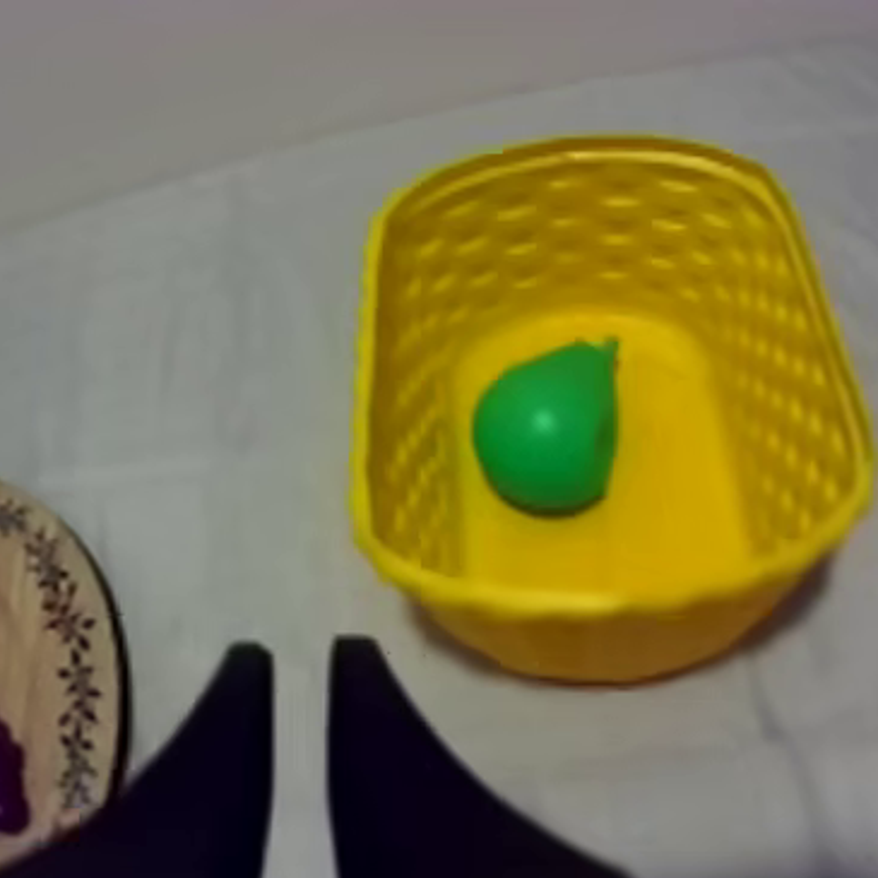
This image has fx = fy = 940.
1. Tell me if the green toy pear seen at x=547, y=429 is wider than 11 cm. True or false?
false
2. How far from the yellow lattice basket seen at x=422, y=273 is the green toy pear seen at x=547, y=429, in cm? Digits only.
9.4
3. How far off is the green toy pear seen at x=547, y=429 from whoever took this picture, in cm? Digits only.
38.1
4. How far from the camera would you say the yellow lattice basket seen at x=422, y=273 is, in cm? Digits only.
41.8
